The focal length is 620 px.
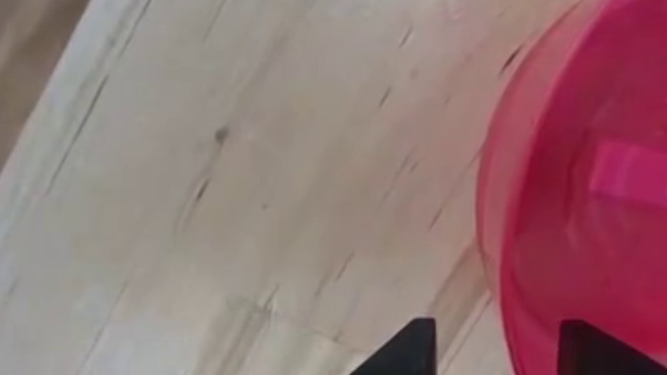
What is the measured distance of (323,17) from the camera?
0.414 ft

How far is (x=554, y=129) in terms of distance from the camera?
13.2 cm

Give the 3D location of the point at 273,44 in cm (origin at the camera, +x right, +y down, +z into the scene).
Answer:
(-1.1, -2.8, 12.7)

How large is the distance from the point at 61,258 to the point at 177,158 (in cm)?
3.0

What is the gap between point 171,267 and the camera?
0.439 feet

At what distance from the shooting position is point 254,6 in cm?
12.5

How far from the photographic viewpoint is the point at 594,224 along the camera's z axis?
0.452 ft

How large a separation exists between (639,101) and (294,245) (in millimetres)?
84

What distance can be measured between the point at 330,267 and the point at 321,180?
2.0 centimetres

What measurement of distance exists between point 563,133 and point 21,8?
107 mm

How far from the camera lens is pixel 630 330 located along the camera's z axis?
14.2 cm

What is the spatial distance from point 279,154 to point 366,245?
27mm

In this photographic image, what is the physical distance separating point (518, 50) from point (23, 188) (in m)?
0.102

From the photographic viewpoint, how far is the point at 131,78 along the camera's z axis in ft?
0.413

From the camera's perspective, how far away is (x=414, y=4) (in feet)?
0.417

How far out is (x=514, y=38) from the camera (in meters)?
0.130

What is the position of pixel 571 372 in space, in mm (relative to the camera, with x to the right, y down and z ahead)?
(36, 28, 87)

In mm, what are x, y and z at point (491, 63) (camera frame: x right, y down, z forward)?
(34, -27, 131)
